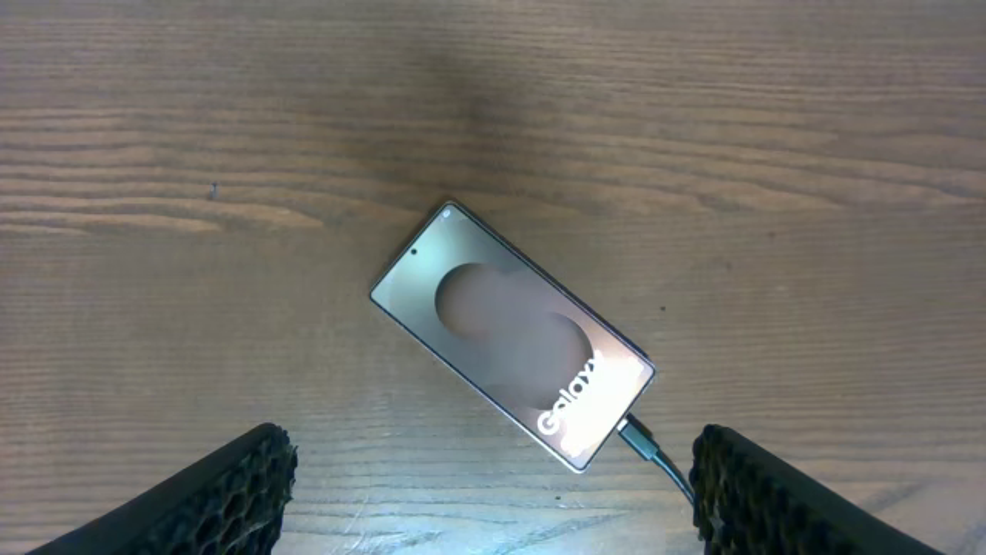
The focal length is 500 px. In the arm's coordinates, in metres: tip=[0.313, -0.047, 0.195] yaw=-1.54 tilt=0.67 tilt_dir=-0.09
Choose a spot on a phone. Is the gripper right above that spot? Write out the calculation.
Phone: pixel (481, 306)
Spot straight below the gripper: (461, 406)
Error right in the image ≈ 0.011 m
Error up in the image ≈ 0.058 m
Image right, in the arm's axes = (cos(yaw), sin(yaw)) = (cos(-1.54), sin(-1.54)) = (0.031, -1.000)
Image up, in the arm's axes = (-sin(yaw), cos(yaw)) = (1.000, 0.031)
Move = error right · image right + error up · image up = 0.011 · (0.031, -1.000) + 0.058 · (1.000, 0.031) = (0.058, -0.009) m
Target = tip + move = (0.313, -0.047) + (0.058, -0.009) = (0.371, -0.056) m
Distance to move = √(0.058² + (-0.009)²) = 0.059 m
Lined up (within 0.02 m)? 0.059 ≥ 0.02, so no
